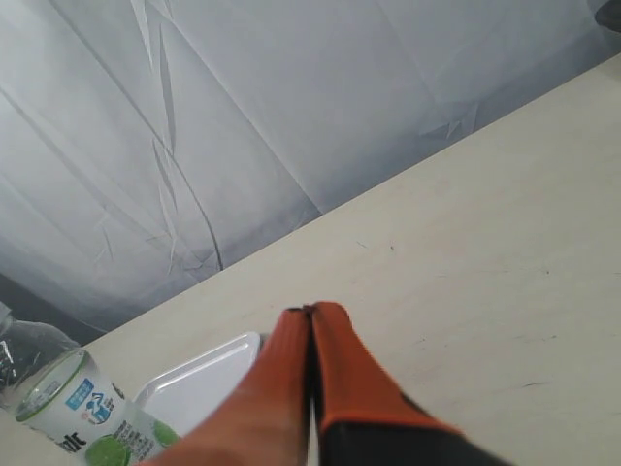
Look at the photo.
<question>Calculate the distance from the spot at pixel 148,108 to the tray @ 199,383. (Unit: centimetres)</question>
<answer>43.0 cm</answer>
<question>How far off is the spot at pixel 148,108 from whoever took this picture, in centimetres?</question>
<answer>75.1 cm</answer>
<question>Does the gap between the lens and the spot at pixel 495,99 exceed 30 cm? (Y/N)</question>
<answer>Y</answer>
<question>Need the closer of the bottle @ 67,404 and the tray @ 199,383 to the camera.</question>
<answer>the bottle</answer>
<question>What's farther from the viewpoint: the spot at pixel 40,311 or the spot at pixel 512,426?</question>
<answer>the spot at pixel 40,311</answer>
